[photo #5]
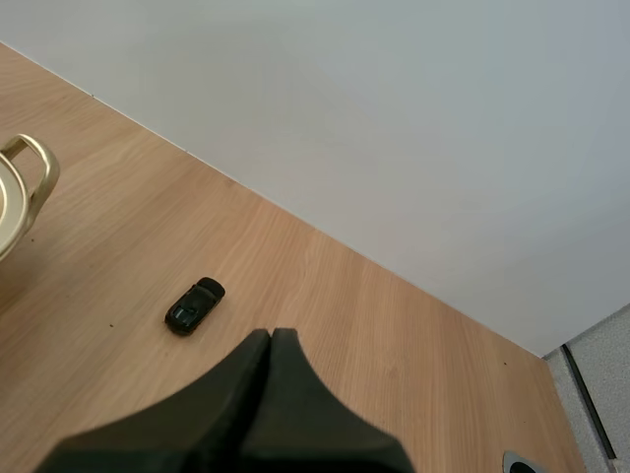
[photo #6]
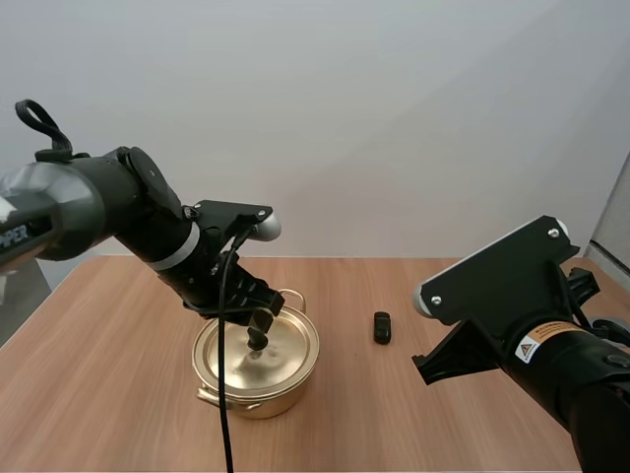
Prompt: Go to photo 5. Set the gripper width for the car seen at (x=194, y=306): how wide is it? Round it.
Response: 1 inch

